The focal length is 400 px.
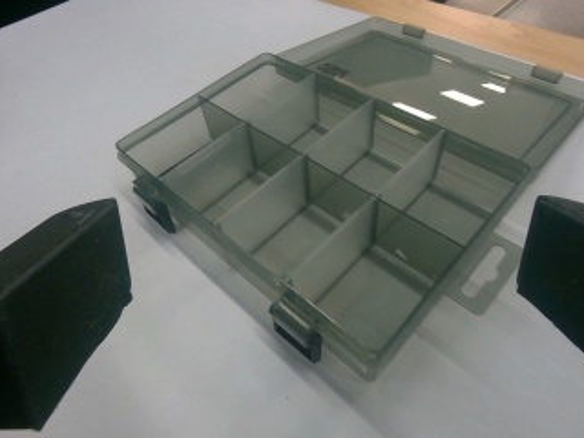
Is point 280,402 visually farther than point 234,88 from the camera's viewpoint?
No

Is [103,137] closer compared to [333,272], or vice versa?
[333,272]

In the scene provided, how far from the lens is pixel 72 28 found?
0.441 metres

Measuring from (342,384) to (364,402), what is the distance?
0.040 feet

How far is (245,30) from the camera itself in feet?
1.281

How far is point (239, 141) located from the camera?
0.803 ft

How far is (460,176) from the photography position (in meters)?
0.244

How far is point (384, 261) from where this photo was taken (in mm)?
216

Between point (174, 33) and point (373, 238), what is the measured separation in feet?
1.053

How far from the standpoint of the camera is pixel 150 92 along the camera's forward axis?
13.48 inches

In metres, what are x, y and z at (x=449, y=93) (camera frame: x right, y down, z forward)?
(0.120, -0.095, 0.300)

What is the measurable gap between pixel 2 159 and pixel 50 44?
0.187 meters

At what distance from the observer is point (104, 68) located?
1.234ft

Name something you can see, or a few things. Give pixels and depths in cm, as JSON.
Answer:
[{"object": "open box", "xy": [338, 183], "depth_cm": 21.1}]

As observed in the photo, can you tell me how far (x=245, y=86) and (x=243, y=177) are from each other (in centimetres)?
7.4

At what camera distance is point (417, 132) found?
237 mm

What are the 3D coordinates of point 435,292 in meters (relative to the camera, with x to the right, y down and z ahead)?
(0.058, 0.030, 0.161)

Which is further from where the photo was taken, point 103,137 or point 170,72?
point 170,72
